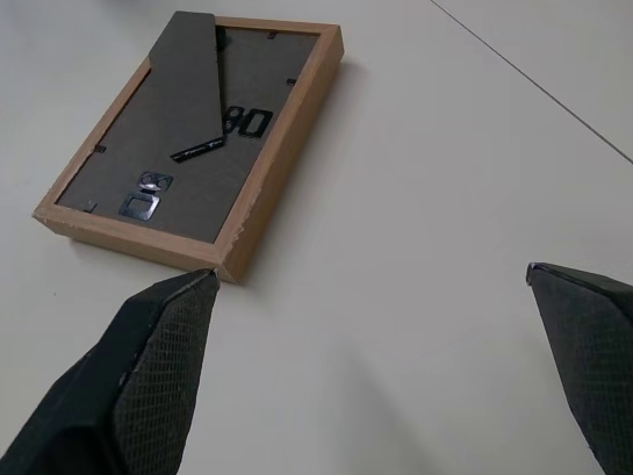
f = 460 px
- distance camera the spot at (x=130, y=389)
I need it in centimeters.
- Roughly 6.1 centimeters from the viewpoint.
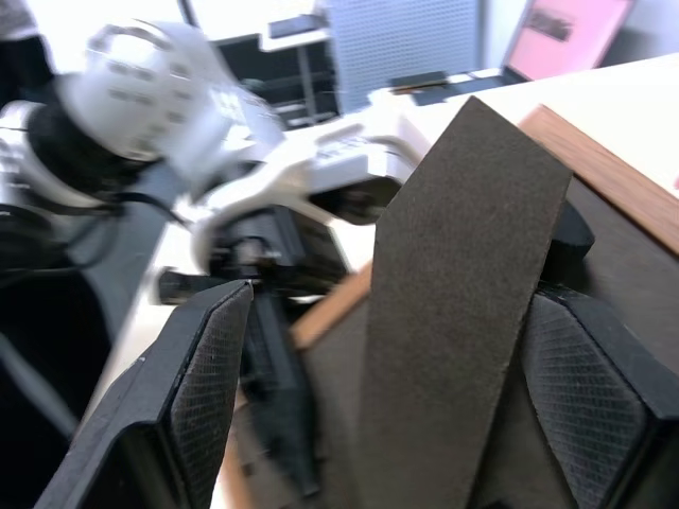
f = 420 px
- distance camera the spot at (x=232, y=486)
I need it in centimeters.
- Roughly 13.6 centimeters from the viewpoint.
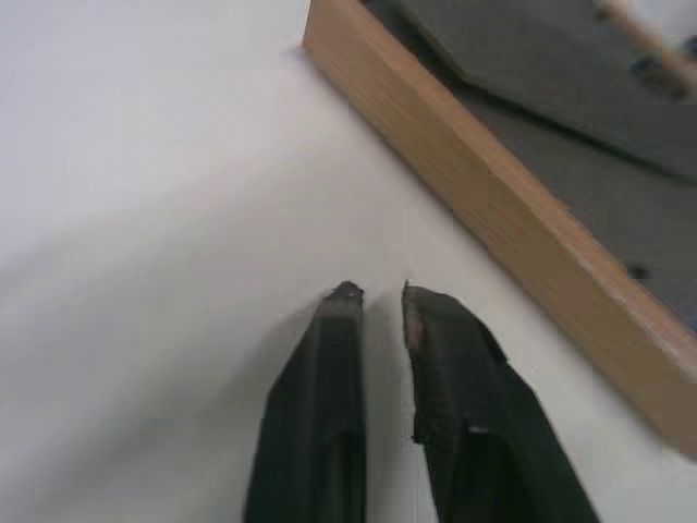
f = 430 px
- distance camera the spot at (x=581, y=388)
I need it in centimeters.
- Roughly 12.4 centimeters from the viewpoint.
